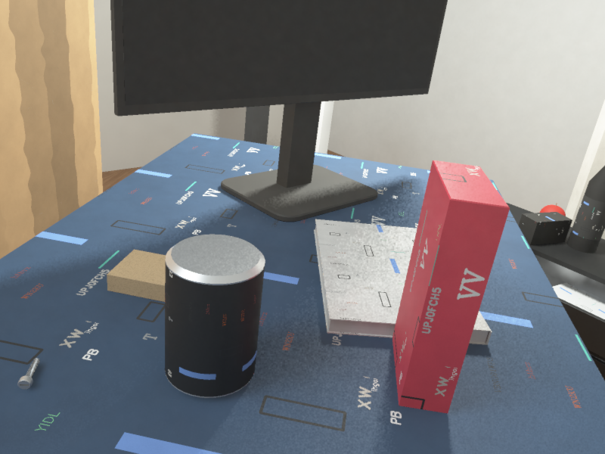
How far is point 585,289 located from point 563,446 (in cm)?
117.2

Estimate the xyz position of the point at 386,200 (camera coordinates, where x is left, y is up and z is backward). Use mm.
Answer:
(-139, 44, -853)

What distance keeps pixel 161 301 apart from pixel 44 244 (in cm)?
18.0

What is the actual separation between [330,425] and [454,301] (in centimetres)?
13.2

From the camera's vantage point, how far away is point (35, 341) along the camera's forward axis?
440 millimetres

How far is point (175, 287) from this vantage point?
36.7cm

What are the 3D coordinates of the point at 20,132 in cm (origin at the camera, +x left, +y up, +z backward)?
(48.0, 16.1, -87.8)

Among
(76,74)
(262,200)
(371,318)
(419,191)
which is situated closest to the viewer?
(371,318)

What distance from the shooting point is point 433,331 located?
38.7cm

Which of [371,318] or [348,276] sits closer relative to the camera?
[371,318]

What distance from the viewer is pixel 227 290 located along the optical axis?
361 mm

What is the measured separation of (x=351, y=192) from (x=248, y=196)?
0.17m

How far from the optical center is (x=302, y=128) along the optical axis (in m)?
0.80

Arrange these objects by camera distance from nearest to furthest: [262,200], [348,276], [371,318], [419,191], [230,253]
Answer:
[230,253], [371,318], [348,276], [262,200], [419,191]

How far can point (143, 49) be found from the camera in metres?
0.57

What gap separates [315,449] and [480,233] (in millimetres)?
192

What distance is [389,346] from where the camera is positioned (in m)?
0.49

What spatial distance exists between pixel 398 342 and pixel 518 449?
123 millimetres

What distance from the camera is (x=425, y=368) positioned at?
0.40 m

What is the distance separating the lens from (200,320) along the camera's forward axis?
1.209ft

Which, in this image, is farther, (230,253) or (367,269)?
(367,269)

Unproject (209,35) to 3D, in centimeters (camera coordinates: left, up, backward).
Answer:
(11.1, 22.8, -61.5)

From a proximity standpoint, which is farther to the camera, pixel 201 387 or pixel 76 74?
pixel 76 74
